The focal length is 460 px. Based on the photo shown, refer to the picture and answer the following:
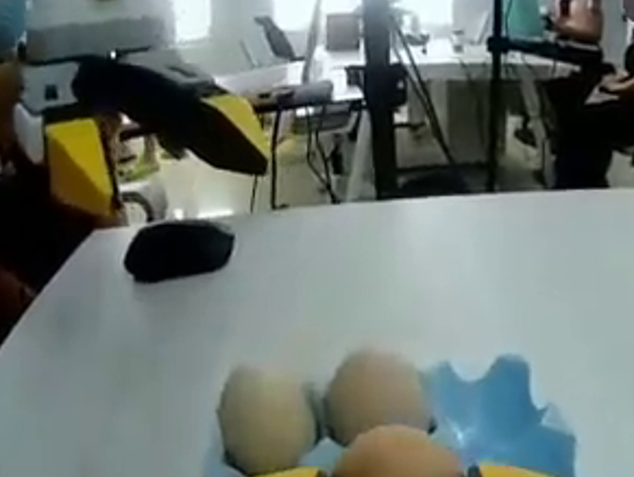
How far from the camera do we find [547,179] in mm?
1808

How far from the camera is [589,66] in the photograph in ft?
5.41

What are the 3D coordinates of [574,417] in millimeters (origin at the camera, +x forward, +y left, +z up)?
(190, -126, -91)

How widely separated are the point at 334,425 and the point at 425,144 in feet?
8.78

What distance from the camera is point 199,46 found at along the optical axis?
3954mm

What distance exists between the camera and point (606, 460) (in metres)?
0.16

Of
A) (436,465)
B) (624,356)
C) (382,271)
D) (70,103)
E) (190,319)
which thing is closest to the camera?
(436,465)

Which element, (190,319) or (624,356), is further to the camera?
(190,319)

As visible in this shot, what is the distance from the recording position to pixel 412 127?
2.88 meters

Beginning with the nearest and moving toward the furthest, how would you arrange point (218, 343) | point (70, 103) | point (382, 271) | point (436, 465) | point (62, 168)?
point (436, 465) → point (62, 168) → point (70, 103) → point (218, 343) → point (382, 271)

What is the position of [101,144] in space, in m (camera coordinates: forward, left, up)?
(0.156, 0.082, 0.035)

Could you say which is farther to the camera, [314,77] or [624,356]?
[314,77]

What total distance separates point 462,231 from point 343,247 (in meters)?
0.10

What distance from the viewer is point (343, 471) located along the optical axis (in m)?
0.11

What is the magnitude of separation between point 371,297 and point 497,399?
0.451 ft

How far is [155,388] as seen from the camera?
251 millimetres

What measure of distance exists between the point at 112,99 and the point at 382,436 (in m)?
0.20

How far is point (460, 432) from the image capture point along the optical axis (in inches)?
6.55

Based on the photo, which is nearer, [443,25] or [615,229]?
[615,229]

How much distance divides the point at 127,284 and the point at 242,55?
4008 mm

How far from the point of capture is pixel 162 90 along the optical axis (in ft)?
0.67

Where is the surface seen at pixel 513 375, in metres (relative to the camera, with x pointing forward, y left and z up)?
(0.191, -0.089, -0.064)

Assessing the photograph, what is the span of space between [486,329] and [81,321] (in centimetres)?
29.6
